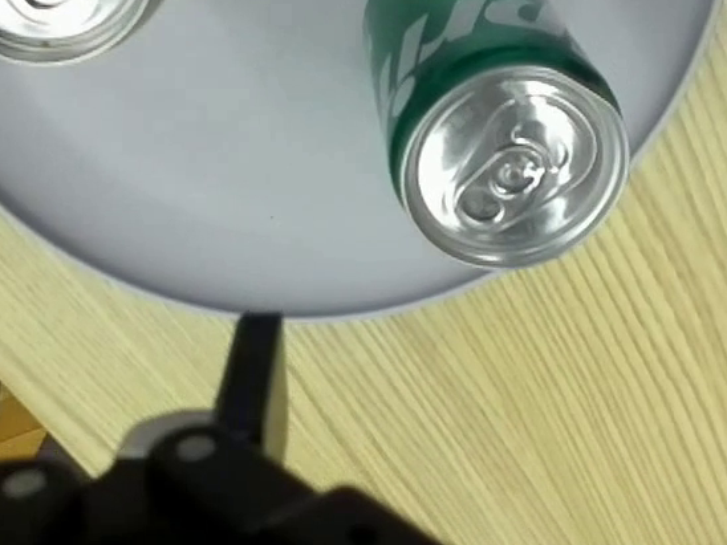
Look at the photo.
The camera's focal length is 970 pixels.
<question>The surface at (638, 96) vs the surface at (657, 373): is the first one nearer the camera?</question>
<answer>yep</answer>
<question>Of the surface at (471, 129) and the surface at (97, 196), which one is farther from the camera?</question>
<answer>the surface at (97, 196)</answer>
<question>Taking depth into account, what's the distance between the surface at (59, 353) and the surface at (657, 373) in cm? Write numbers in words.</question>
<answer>twenty-four centimetres</answer>
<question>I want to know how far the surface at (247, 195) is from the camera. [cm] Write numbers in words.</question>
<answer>thirty-four centimetres</answer>
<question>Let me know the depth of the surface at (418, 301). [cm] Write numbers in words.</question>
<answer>thirty-five centimetres</answer>
